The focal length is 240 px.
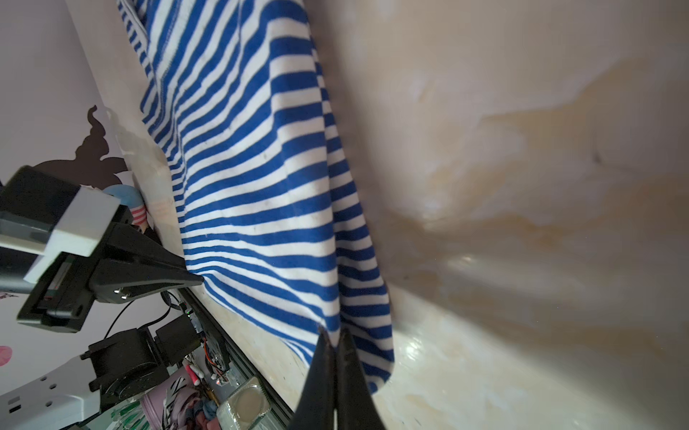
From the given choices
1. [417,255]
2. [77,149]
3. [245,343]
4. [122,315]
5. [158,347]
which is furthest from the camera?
[122,315]

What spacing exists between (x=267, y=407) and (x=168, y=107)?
1.075 ft

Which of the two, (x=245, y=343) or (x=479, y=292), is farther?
(x=245, y=343)

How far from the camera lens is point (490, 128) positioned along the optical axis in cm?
6.6

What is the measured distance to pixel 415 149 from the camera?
8.1cm

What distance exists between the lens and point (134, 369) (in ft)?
1.15

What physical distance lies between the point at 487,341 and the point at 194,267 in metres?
0.24

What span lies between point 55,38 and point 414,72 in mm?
739

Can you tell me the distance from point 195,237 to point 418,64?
219 millimetres

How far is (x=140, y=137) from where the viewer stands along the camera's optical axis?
358mm

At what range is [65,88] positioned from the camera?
19.18 inches

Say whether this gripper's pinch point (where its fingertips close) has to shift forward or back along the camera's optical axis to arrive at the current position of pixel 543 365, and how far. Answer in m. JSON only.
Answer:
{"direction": "back", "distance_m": 0.018}

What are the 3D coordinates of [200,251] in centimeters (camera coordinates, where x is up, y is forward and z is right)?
(-3.9, 21.6, -12.0)

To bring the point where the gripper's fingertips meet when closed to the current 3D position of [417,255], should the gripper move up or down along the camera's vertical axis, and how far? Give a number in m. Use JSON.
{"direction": "up", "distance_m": 0.032}

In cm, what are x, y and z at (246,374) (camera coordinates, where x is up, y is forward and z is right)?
(-23.4, 35.4, -13.0)

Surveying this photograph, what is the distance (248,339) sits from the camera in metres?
0.29

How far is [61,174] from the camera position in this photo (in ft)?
1.67

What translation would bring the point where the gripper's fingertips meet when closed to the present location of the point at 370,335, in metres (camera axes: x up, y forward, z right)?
(-0.005, 0.014, 0.017)

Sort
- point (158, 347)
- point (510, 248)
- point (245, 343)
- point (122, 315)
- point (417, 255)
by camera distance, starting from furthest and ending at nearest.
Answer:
point (122, 315)
point (158, 347)
point (245, 343)
point (417, 255)
point (510, 248)

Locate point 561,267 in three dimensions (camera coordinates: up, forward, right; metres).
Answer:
(-0.016, 0.065, 0.061)

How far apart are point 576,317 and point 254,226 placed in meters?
0.13

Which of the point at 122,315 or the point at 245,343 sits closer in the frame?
the point at 245,343

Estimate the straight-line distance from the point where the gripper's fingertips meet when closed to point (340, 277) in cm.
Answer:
2.5

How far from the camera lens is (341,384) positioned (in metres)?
0.07

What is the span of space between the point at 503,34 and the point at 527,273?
2.41 inches

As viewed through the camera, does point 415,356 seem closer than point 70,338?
Yes

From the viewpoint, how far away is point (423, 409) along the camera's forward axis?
4.72 inches
